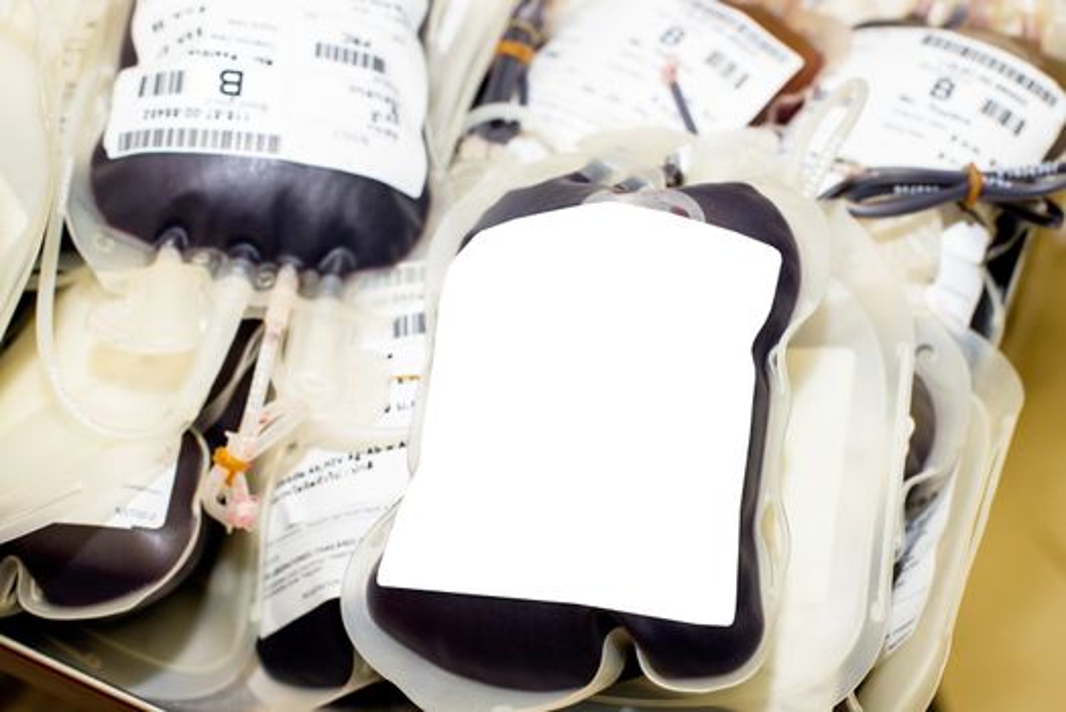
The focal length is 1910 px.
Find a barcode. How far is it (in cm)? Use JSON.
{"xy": [200, 141], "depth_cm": 56.0}
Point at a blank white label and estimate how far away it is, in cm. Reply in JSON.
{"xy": [590, 416], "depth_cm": 48.4}
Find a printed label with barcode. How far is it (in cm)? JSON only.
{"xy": [946, 100], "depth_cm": 64.2}
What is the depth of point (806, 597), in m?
0.53
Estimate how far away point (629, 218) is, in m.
0.51
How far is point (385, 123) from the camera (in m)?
0.58
